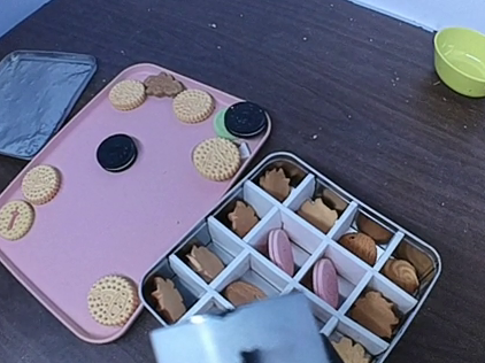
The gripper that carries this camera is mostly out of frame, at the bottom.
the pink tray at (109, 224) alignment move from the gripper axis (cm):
14.0 left, then 13.7 down
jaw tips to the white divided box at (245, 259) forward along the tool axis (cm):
17.5
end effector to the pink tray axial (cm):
24.3
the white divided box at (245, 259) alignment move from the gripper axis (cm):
0.4 left, then 11.7 down
